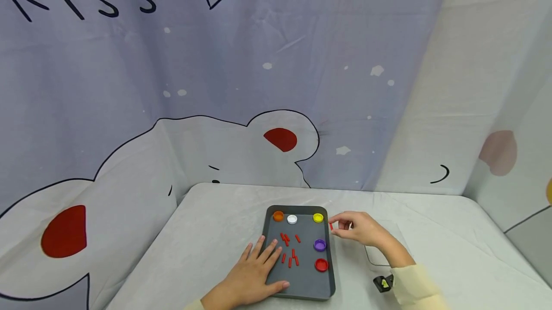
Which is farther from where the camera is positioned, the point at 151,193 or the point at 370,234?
the point at 151,193

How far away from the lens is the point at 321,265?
1.746 feet

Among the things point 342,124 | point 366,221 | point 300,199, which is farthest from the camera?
point 300,199

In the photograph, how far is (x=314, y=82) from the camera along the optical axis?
550 mm

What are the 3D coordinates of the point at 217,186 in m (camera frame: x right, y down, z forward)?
(-0.241, 0.133, 0.822)

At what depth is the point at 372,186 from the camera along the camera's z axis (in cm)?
75.5

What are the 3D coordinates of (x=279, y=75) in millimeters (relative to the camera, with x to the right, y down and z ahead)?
(0, -230, 549)

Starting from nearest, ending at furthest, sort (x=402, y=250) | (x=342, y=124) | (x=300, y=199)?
1. (x=402, y=250)
2. (x=342, y=124)
3. (x=300, y=199)

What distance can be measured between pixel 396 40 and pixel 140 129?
2.276ft

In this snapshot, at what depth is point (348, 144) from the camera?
2.178ft

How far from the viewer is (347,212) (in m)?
0.507

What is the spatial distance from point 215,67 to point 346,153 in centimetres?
47.5

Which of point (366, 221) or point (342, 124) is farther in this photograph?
point (342, 124)

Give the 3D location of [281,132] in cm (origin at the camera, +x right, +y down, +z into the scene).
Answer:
(0.6, -8.3, 66.0)

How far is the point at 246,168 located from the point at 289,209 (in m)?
0.227

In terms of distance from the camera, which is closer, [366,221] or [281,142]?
[366,221]

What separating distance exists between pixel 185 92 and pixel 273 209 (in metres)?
0.471

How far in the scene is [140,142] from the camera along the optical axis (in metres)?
0.598

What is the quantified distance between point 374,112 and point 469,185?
0.461 m

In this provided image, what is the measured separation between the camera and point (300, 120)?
0.623m

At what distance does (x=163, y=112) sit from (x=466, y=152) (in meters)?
0.934

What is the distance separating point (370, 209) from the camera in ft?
2.261

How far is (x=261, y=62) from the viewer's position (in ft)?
1.747
